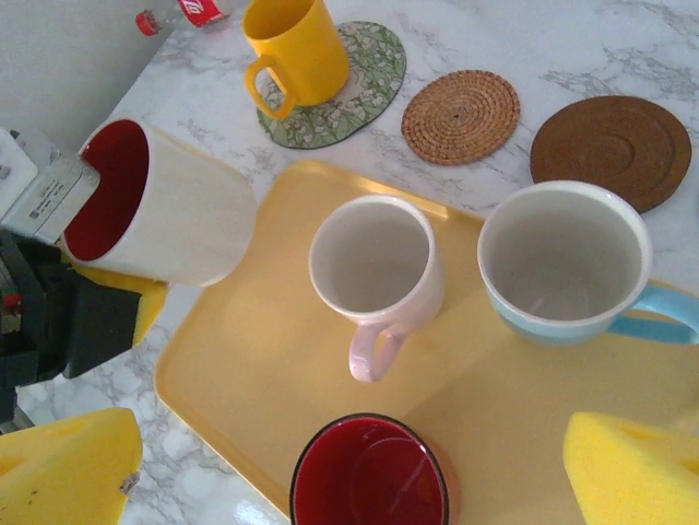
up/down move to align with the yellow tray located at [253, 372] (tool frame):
down by 0.169 meters
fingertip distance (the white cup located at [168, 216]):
0.163 meters
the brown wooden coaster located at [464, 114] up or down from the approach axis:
up
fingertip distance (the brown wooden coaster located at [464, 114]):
0.370 meters
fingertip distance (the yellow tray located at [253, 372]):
0.300 meters
